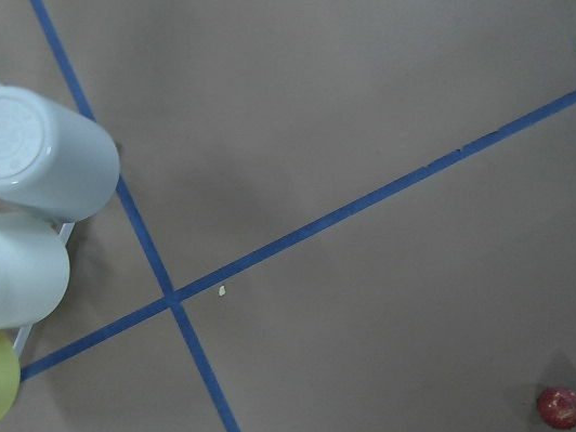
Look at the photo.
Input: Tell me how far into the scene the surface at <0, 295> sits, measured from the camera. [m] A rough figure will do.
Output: 0.27m or so.
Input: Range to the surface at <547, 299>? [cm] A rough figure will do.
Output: About 40cm from the camera.
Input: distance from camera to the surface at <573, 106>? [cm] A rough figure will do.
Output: 42cm.
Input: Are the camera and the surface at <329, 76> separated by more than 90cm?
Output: No
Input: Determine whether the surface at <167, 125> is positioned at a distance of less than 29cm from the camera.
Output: No
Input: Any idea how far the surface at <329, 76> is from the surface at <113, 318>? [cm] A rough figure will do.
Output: They're about 27cm apart.
